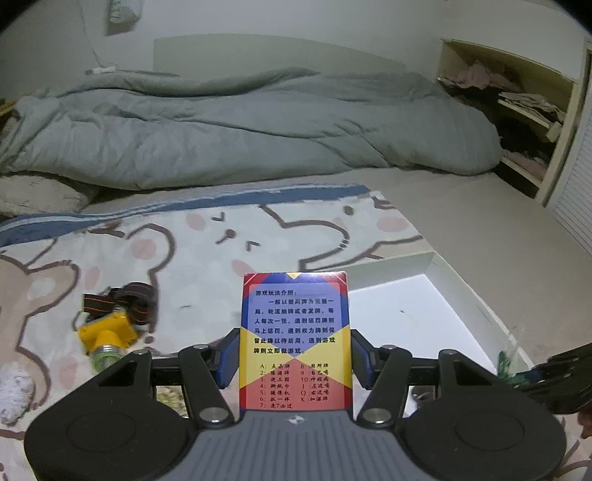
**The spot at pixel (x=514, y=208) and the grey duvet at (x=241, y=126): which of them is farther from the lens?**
The spot at pixel (x=514, y=208) is farther.

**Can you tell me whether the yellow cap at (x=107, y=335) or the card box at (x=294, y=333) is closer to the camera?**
The card box, it seems.

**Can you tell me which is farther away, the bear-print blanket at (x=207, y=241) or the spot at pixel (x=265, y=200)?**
I'd go with the spot at pixel (x=265, y=200).

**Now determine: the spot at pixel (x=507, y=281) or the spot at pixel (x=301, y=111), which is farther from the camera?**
The spot at pixel (x=301, y=111) is farther.

